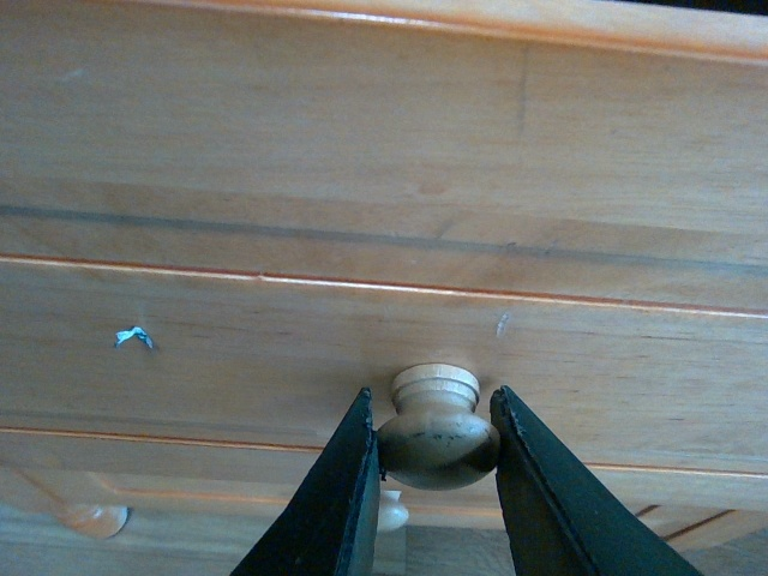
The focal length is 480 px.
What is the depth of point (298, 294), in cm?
8.2
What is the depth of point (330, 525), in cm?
6.4
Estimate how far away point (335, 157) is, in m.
0.062
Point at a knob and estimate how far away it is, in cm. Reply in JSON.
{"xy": [438, 429], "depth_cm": 8.5}
